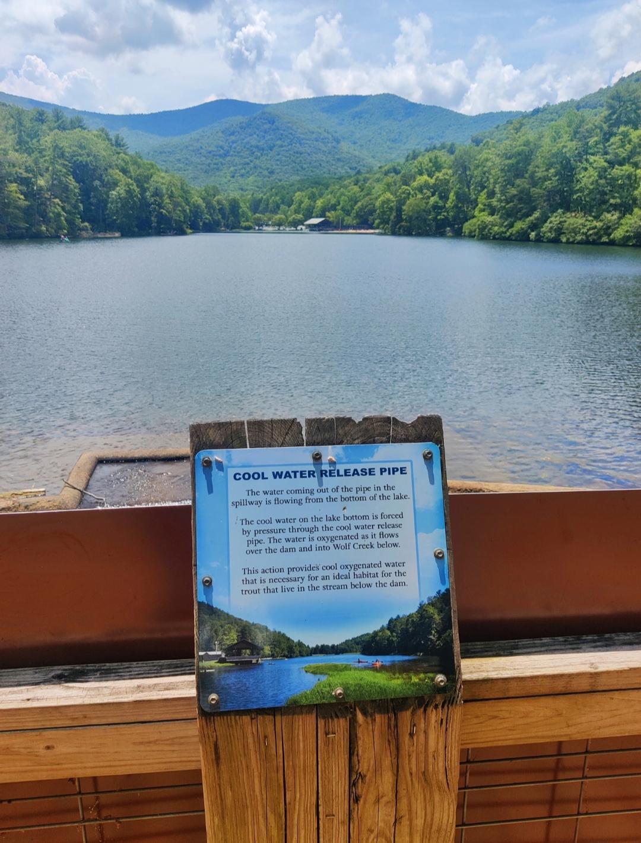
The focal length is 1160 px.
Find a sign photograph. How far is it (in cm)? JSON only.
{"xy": [320, 574], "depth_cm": 125.7}
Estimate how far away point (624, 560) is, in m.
1.48
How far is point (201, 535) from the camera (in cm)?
125.5
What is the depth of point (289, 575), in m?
1.25
